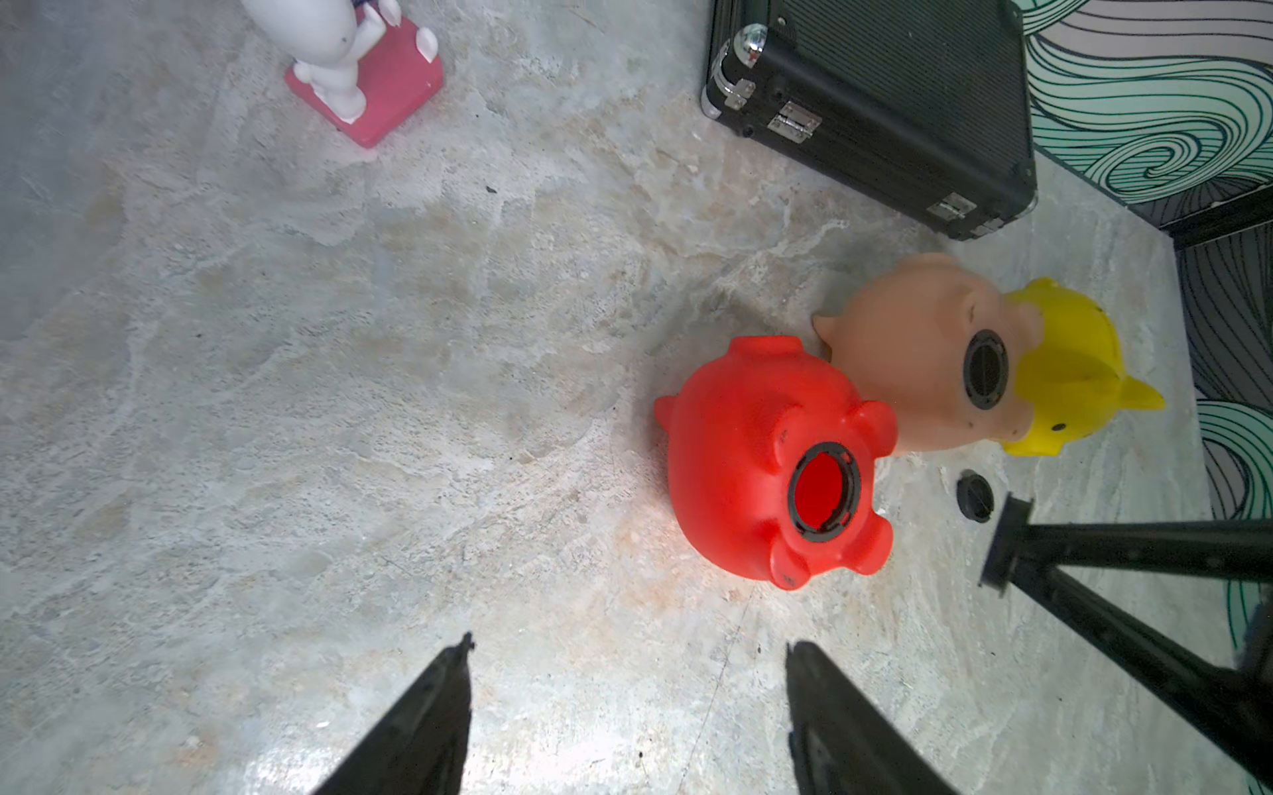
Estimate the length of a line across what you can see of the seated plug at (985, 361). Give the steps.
True span ≈ 4.4 cm
Opposite edges: (985, 329), (985, 409)
Span in pixels = 409 − 329 = 80 px
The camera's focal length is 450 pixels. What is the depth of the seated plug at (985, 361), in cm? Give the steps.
Depth = focal length × true span ÷ span in pixels = 450 × 4.4 ÷ 80 = 24.8 cm
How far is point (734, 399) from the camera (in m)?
0.212
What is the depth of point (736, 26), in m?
0.295
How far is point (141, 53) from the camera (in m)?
0.226
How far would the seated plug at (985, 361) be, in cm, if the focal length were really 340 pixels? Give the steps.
Depth = focal length × true span ÷ span in pixels = 340 × 4.4 ÷ 80 = 18.7 cm
